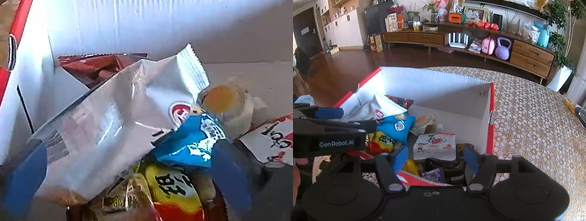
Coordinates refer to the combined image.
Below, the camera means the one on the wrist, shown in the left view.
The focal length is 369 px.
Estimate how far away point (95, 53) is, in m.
0.340
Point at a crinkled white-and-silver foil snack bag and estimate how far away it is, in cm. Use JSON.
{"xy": [114, 119], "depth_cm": 19.2}
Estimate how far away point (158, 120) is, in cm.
18.6
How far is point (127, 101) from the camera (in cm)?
19.1
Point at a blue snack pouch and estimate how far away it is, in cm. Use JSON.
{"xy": [195, 141], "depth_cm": 20.7}
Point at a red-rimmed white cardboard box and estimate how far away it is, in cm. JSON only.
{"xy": [183, 5], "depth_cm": 30.8}
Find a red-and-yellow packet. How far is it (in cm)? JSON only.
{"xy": [173, 193], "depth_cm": 20.9}
